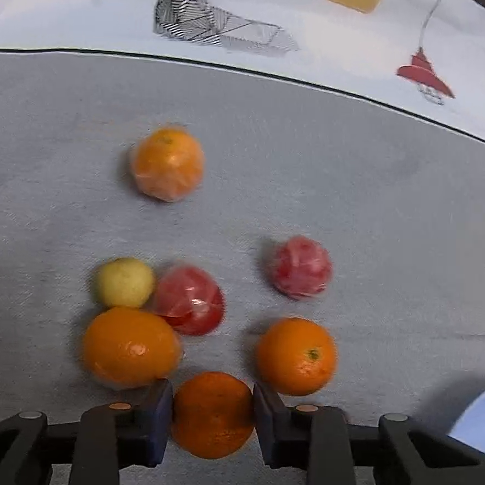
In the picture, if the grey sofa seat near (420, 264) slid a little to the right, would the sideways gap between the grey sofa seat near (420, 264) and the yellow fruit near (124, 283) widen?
Yes.

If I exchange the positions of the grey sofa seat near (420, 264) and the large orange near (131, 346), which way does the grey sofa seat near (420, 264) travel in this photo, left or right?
Left.

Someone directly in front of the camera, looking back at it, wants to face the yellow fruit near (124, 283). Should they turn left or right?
Right.

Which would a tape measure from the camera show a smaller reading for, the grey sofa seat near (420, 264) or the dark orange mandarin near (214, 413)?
The dark orange mandarin.

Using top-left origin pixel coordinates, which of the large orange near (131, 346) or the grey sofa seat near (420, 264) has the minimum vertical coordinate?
The grey sofa seat.

